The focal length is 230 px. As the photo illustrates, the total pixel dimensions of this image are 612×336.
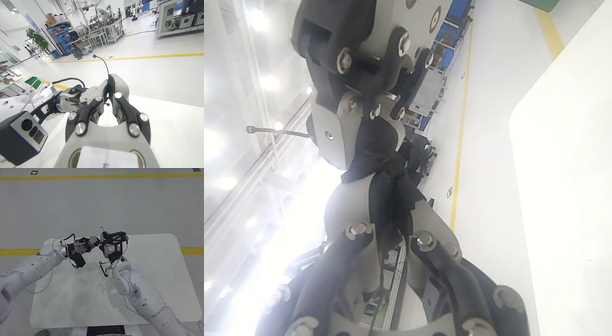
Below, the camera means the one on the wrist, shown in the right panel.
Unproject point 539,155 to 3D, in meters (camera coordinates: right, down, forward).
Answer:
(0.277, -0.023, 0.515)

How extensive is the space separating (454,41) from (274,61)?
23.120 feet

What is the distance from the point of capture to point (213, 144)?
8.30 meters

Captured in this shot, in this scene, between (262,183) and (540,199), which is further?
(262,183)

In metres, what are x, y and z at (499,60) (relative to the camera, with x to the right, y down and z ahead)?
(1.155, -1.361, 3.153)

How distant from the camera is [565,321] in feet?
1.02

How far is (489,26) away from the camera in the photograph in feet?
14.10

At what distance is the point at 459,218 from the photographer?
94.46 inches

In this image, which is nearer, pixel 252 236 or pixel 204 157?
pixel 204 157

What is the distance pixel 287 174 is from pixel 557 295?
40.680ft

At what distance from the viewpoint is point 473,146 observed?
2.82 meters

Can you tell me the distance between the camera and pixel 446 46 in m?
6.55

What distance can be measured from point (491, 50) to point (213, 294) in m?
15.81

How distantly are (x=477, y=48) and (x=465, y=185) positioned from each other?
327.9 centimetres

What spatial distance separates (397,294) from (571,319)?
2966mm

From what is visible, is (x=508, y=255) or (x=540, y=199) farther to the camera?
(x=508, y=255)

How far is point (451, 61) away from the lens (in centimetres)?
669.1

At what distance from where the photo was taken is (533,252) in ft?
1.36

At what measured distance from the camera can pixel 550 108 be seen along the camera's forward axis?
0.54 m

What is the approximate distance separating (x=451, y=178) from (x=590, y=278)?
2.83m

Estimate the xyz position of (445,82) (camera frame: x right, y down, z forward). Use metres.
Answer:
(0.974, -2.247, 6.412)

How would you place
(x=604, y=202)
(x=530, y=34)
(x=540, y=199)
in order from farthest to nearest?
(x=530, y=34) → (x=540, y=199) → (x=604, y=202)

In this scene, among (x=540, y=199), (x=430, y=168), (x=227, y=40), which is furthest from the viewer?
(x=227, y=40)
